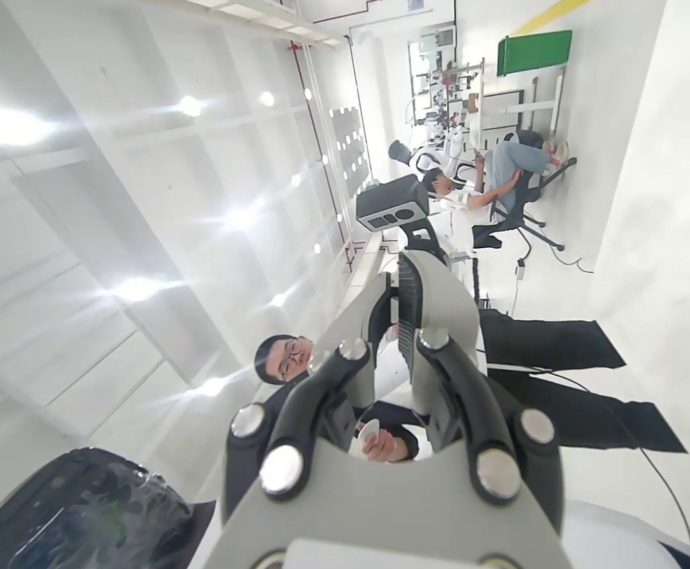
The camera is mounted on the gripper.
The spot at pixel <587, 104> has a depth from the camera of 155.6 centimetres.
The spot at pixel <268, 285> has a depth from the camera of 519.8 centimetres.
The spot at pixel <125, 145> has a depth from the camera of 369.9 centimetres.
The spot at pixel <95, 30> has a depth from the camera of 359.7 centimetres.
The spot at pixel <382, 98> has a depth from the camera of 604.1 centimetres.
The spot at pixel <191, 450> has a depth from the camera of 410.2 centimetres.
